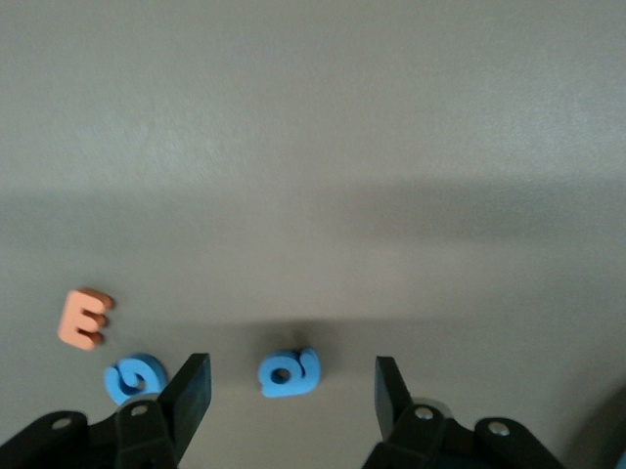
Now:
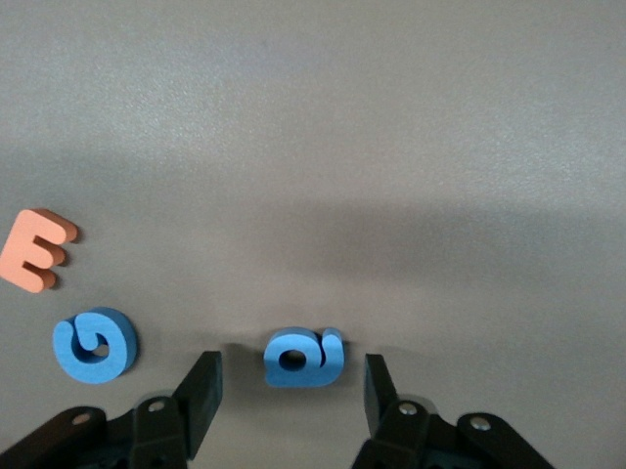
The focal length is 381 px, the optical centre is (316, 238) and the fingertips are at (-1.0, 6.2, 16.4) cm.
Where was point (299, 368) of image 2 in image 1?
[286, 381]
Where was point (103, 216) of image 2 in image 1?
[127, 284]
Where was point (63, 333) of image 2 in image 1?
[111, 376]
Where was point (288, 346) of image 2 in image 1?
[274, 366]
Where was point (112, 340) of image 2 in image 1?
[147, 377]
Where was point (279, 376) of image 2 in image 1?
[272, 388]
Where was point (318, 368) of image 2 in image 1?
[300, 380]
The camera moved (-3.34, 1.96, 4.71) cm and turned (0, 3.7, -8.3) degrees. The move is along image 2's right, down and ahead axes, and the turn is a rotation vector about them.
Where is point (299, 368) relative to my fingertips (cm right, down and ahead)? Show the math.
Same point in image 1: (286, 381)
Lens distortion: small
Corrected for the turn = (286, 381) rotated by (0, -3.7, 8.3) degrees = (241, 375)
Shift in x = 241 - 299 = -58 px
Pixels from centre = 241 - 316 = -75 px
Depth = (focal length * move right - pixels from centre * move ahead) / shift = (381 * (-3.34) - (-75) * 4.71) / (-58) = (-1272.54 - (-353.25)) / (-58) = -919.29 / (-58) = 15.8 cm
Right of the camera = (x - centre x) * depth / focal length = (299 - 316) * 15.8 / 381 = -0.7 cm
Down from the camera = (y - centre y) * depth / focal length = (368 - 238) * 15.8 / 381 = 5.4 cm
From the fingertips = (right, down, depth) - fingertips = (-0.7, 5.4, 15.8) - (-1.0, 6.2, 16.4) = (0.3, -0.8, -0.6) cm
Between the fingers? yes
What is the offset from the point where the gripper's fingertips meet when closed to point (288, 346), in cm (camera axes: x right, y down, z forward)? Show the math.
Same point in image 1: (274, 366)
Lens distortion: small
Corrected for the turn = (274, 366) rotated by (0, -3.7, 8.3) degrees = (231, 358)
Shift in x = 231 - 288 = -57 px
Pixels from centre = 231 - 316 = -85 px
Depth = (focal length * move right - pixels from centre * move ahead) / shift = (381 * (-3.34) - (-85) * 4.71) / (-57) = (-1272.54 - (-400.35)) / (-57) = -872.19 / (-57) = 15.3 cm
Right of the camera = (x - centre x) * depth / focal length = (288 - 316) * 15.3 / 381 = -1.1 cm
Down from the camera = (y - centre y) * depth / focal length = (346 - 238) * 15.3 / 381 = 4.3 cm
From the fingertips = (right, down, depth) - fingertips = (-1.1, 4.3, 15.3) - (-1.0, 6.2, 16.4) = (-0.1, -1.9, -1.1) cm
Between the fingers? no
